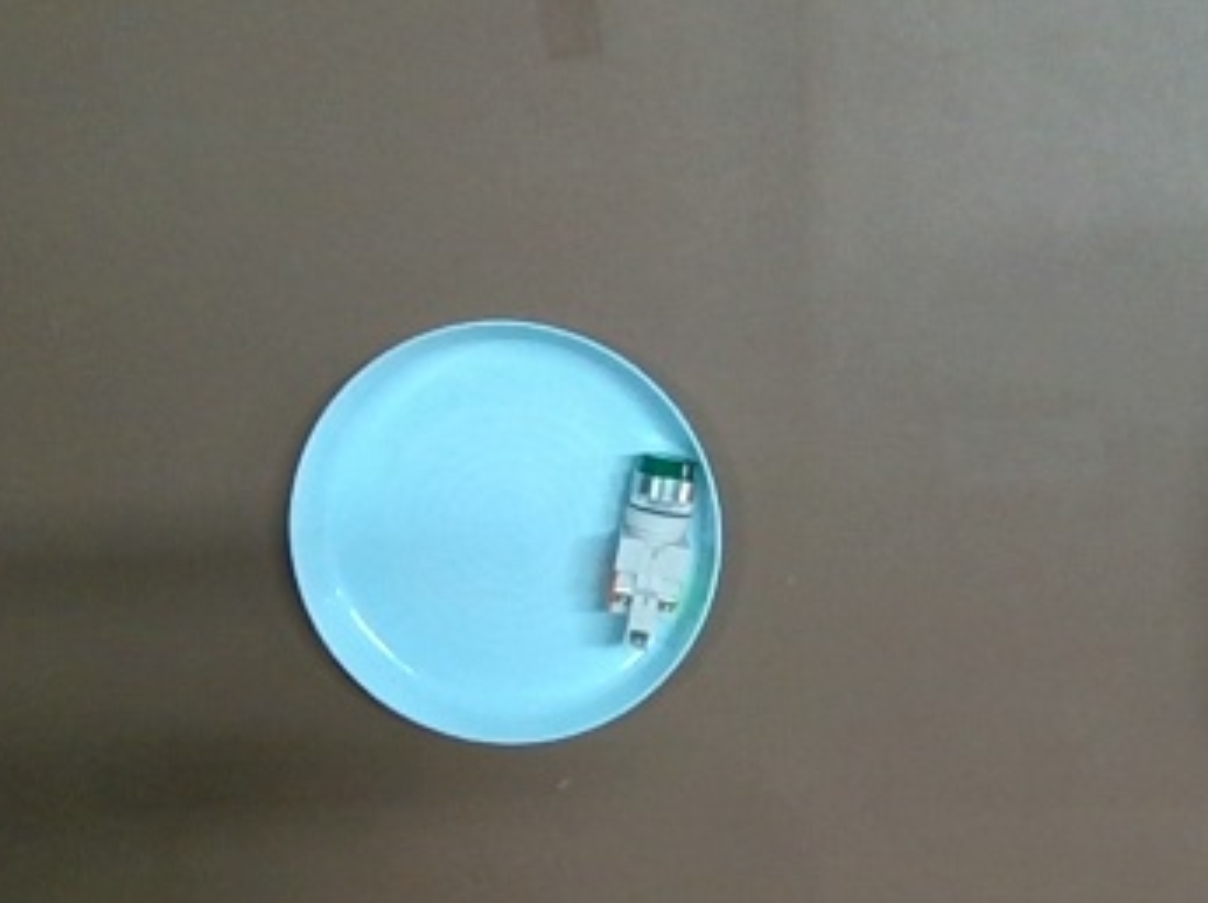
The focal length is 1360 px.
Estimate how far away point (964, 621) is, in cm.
61.2
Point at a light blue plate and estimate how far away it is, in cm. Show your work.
Pixel: (456, 495)
Endpoints: (292, 533), (719, 533)
Size in the image = 719 - 292 = 427 px
Actual size ≈ 18.5 cm
Distance from the camera = focal length × actual size / size in the image = 1360 × 18.5 / 427 = 58.9 cm
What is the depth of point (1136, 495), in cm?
59.9
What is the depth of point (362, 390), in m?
0.575
